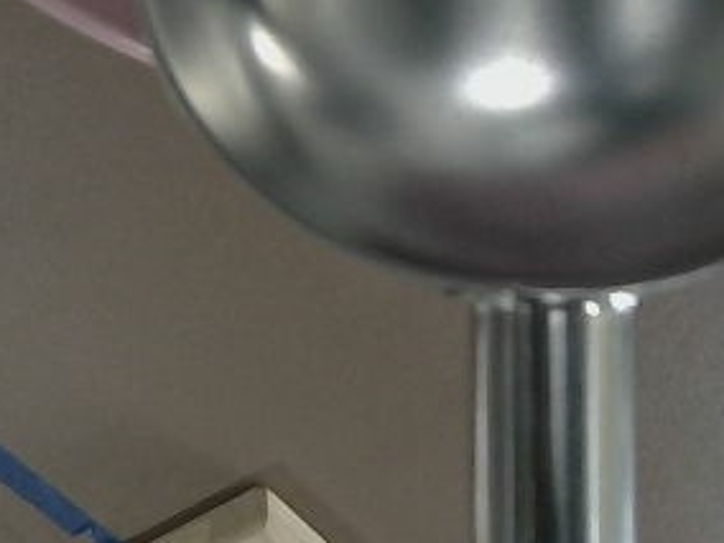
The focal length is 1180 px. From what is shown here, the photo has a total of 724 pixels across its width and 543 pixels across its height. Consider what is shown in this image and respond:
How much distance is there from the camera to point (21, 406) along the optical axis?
1.164ft

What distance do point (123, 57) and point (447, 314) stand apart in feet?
0.400

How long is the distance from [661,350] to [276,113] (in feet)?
0.899

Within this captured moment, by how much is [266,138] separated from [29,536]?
0.998 ft

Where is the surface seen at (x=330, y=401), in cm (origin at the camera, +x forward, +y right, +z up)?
(36.6, -1.0, -4.0)

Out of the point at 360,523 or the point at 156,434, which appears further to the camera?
the point at 360,523

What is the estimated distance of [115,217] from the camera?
0.316 metres

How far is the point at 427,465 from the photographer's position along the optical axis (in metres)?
0.388

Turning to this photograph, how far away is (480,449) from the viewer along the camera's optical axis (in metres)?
0.114

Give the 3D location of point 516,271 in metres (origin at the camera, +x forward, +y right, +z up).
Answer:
(0.111, 0.015, 0.000)

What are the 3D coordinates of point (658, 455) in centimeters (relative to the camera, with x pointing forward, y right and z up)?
(39.7, 10.1, -6.2)

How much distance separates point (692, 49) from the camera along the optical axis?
0.350 feet

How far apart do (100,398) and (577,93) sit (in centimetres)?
27.3

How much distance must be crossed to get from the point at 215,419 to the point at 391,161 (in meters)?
0.264

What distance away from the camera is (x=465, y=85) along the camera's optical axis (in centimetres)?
10.7

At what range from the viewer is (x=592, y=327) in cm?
11.0

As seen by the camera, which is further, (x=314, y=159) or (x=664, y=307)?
(x=664, y=307)

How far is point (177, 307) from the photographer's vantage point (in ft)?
1.106

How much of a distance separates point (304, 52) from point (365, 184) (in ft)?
0.046

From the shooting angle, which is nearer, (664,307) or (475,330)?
(475,330)

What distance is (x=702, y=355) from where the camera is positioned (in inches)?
14.59

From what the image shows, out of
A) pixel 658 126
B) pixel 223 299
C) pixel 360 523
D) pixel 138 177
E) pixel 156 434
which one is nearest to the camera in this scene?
pixel 658 126

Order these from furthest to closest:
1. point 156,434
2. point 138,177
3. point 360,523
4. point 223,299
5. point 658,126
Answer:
point 360,523
point 156,434
point 223,299
point 138,177
point 658,126
